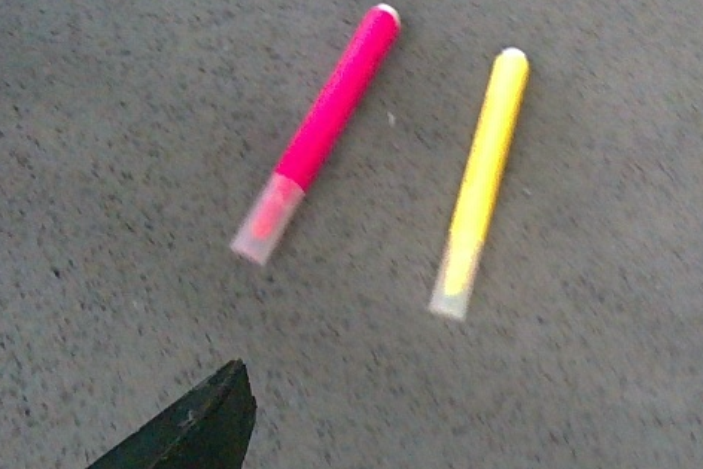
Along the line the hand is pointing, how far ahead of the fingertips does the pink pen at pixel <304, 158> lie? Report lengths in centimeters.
16.6 centimeters

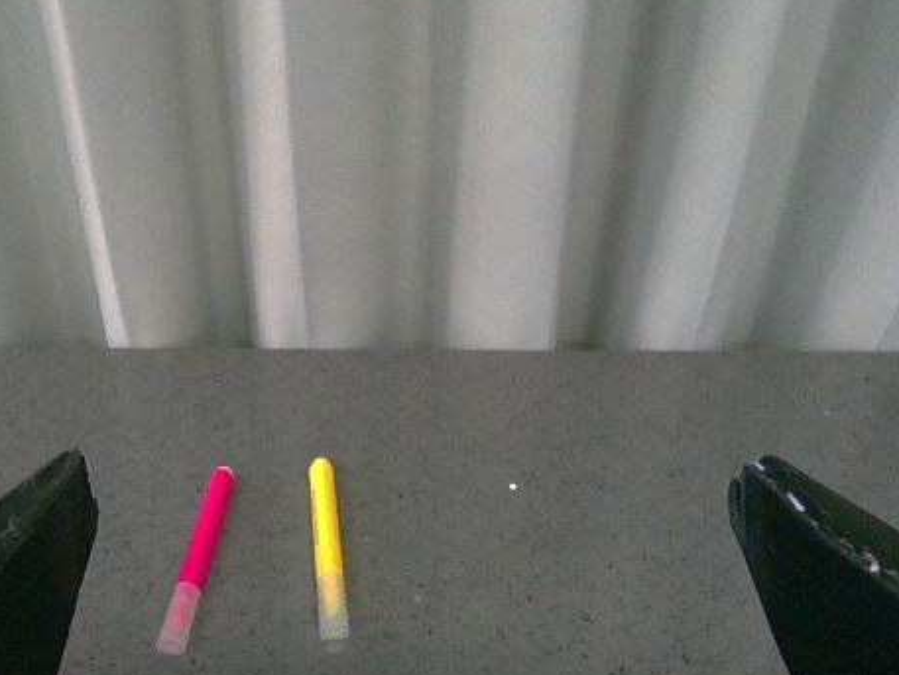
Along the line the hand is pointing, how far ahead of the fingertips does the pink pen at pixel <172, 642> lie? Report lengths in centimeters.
18.7 centimeters

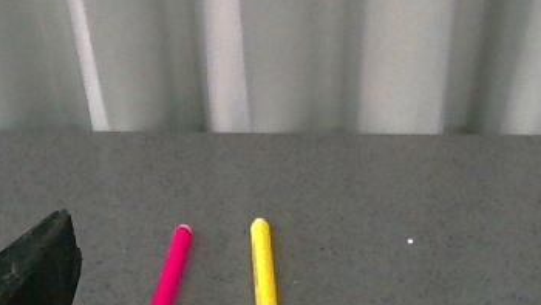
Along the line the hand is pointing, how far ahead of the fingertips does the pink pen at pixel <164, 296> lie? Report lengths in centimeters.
24.2 centimeters

